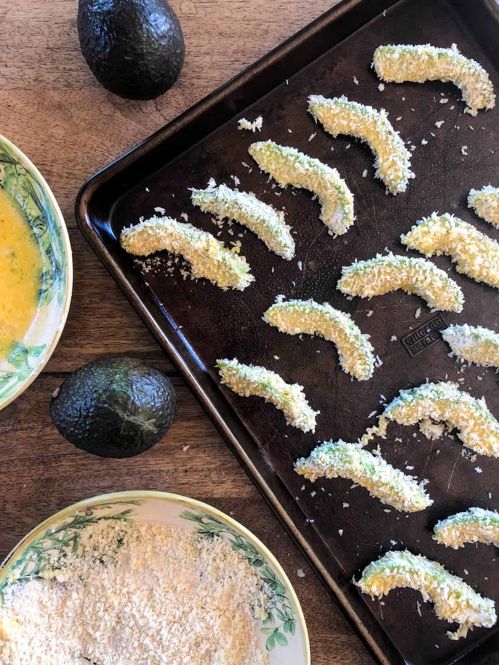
Report the depth value at the spot at 306,81.
Answer:
Approx. 600 mm
Need depth of the breaded avocado wedge at 364,475 from the camera.
Answer:
Approx. 586 mm
Please compute the straight-line distance between the spot at 343,348 and the breaded avocado wedge at 364,475.
Answer:
Approx. 91 mm
Where along the depth axis is the spot at 217,49, counting from the camera?
Answer:
Approx. 601 mm
Say the depth of the spot at 313,431.
Answer:
Approx. 595 mm
Kindly provide the distance between the spot at 306,81 and the spot at 313,431.
Answer:
Approx. 254 mm
Compute the depth of the spot at 343,348 in camera coordinates.
Answer:
Approx. 593 mm
